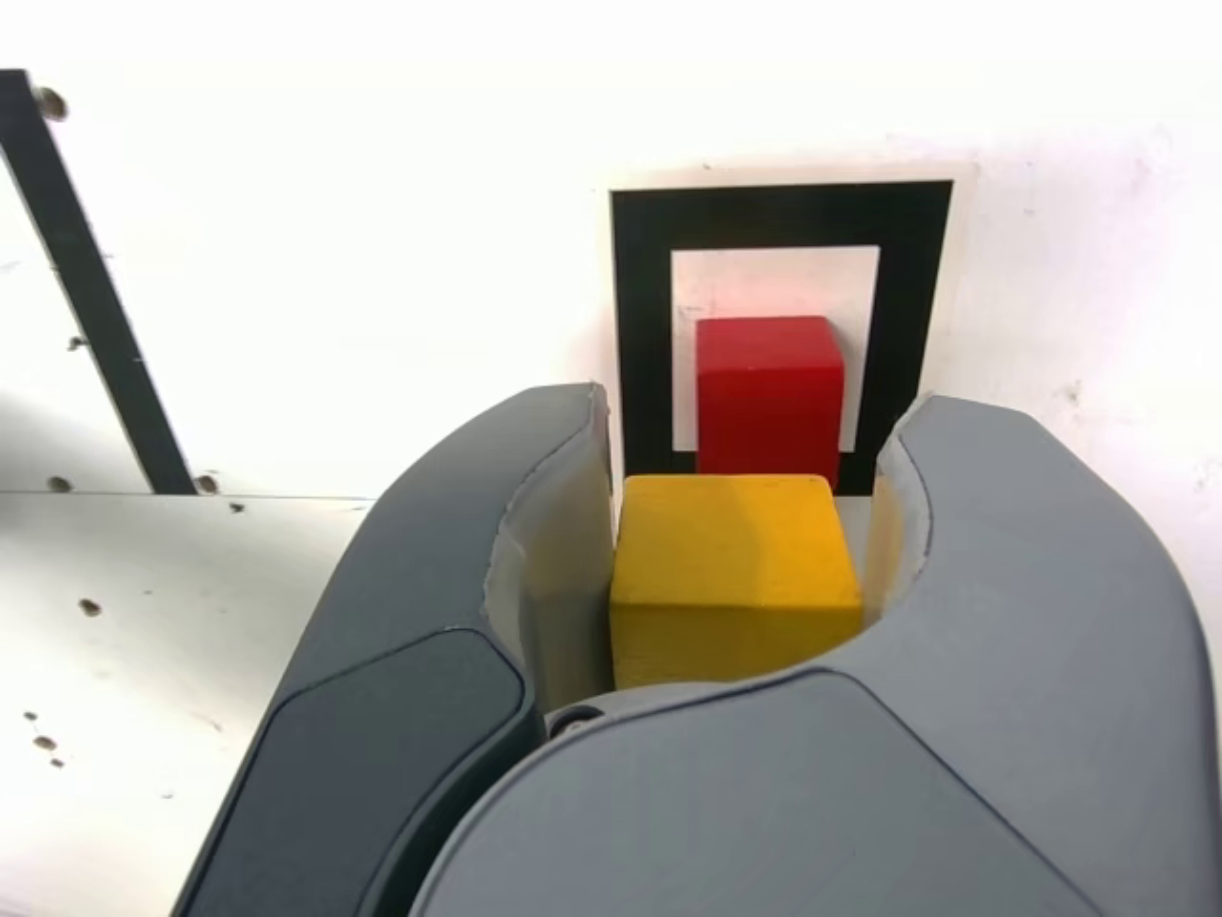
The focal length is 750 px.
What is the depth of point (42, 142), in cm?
22.8
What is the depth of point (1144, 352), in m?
0.227
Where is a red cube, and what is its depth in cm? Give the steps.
Position in the image: (770, 373)
Endpoints: (697, 402), (841, 402)
Size in the image = 841 - 697 = 144 px
Real size ≈ 3.9 cm
Distance from the camera = focal length × real size / size in the image = 750 × 3.9 / 144 = 20.3 cm
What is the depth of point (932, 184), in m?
0.209
